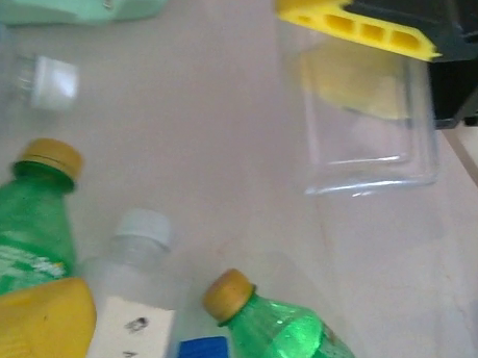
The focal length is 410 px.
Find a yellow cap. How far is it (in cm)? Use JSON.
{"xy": [232, 289], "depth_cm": 24.2}
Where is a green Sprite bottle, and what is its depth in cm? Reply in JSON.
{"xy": [291, 355], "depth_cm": 23.1}
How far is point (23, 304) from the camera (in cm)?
7.8
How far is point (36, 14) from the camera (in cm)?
25.1
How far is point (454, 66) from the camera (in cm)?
18.2
